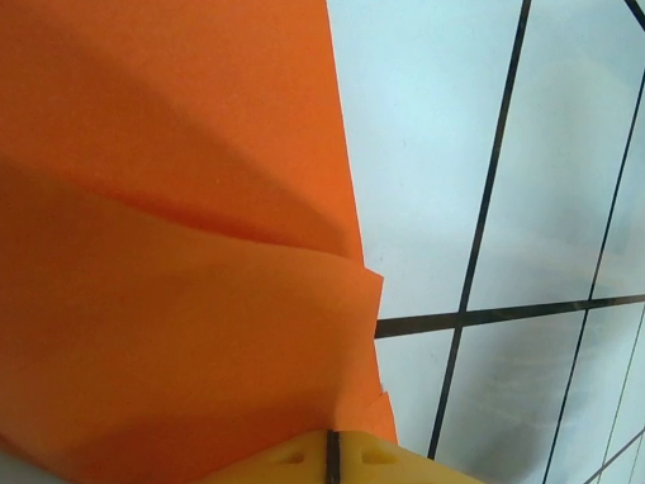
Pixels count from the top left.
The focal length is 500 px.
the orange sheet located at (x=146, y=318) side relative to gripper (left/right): left
